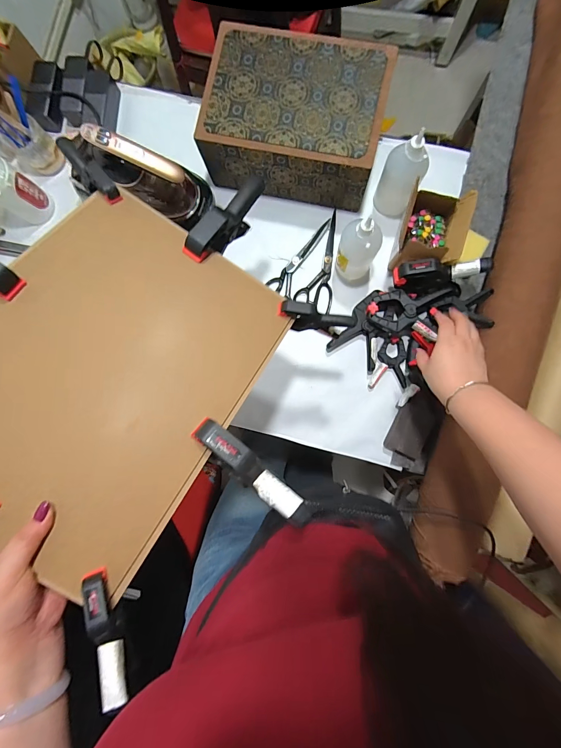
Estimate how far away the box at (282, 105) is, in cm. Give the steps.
Opposite edges: (202, 96), (380, 131)
Real size ≈ 36.3 cm
Apparent size = √((380 - 202)² + (131 - 96)²) = 181 px
Focal length ≈ 330 px
Distance = focal length × real size / apparent size = 330 × 36.3 / 181 = 66.2 cm
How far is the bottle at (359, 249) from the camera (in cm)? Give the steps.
Opposite edges: (372, 217), (342, 279)
Real size ≈ 13.5 cm
Apparent size = √((372 - 342)² + (279 - 217)²) = 69 px
Distance = focal length × real size / apparent size = 330 × 13.5 / 69 = 64.6 cm
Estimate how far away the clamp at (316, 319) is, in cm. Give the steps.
Opposite edges: (278, 312), (354, 325)
Real size ≈ 11.1 cm
Apparent size = √((354 - 278)² + (325 - 312)²) = 77 px
Distance = focal length × real size / apparent size = 330 × 11.1 / 77 = 47.6 cm
